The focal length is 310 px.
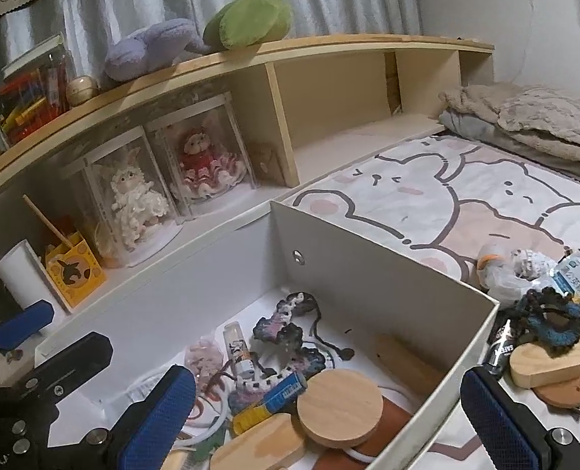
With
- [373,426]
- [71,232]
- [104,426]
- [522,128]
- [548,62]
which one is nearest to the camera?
[373,426]

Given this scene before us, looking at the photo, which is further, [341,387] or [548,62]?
[548,62]

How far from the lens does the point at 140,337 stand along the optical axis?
0.297 metres

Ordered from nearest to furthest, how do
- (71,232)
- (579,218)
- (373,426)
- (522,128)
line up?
(373,426) < (579,218) < (71,232) < (522,128)

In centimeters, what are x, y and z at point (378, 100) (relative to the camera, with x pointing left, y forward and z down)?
(-29.1, 100.4, -48.0)

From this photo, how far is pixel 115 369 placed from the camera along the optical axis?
0.283m

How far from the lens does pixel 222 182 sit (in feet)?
1.976

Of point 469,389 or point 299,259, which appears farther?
point 299,259

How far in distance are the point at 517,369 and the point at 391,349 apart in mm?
131

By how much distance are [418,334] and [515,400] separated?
0.128 m

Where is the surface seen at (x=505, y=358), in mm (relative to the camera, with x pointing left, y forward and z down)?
(-211, 240, 117)

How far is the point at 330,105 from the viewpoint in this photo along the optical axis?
899mm

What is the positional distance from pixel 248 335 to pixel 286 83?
699 mm

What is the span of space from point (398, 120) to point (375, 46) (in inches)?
15.64

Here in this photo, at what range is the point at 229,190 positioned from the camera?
61.5cm

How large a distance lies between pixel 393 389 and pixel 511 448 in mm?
208

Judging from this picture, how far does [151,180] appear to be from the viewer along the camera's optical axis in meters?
0.538

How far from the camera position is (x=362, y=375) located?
23.1 centimetres

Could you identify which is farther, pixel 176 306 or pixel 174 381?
pixel 176 306

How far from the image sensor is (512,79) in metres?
0.902

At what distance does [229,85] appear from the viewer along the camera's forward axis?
1.855 ft

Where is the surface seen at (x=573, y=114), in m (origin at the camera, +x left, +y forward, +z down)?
(-0.699, 0.521, -0.352)

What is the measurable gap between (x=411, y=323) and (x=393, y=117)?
941 millimetres
